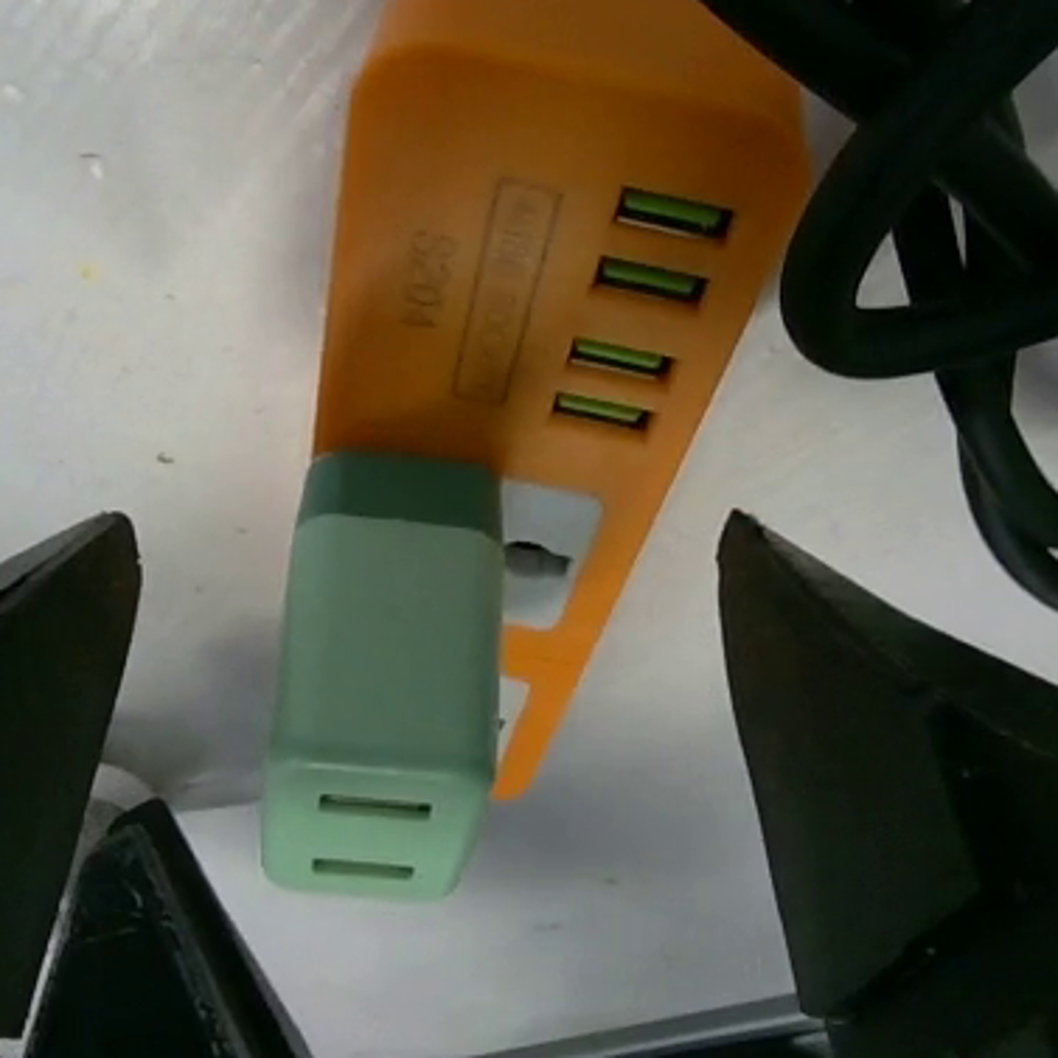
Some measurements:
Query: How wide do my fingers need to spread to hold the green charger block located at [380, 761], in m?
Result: approximately 0.026 m
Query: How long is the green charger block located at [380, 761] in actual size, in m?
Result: approximately 0.059 m
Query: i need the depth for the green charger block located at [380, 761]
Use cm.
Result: approximately 12.7 cm
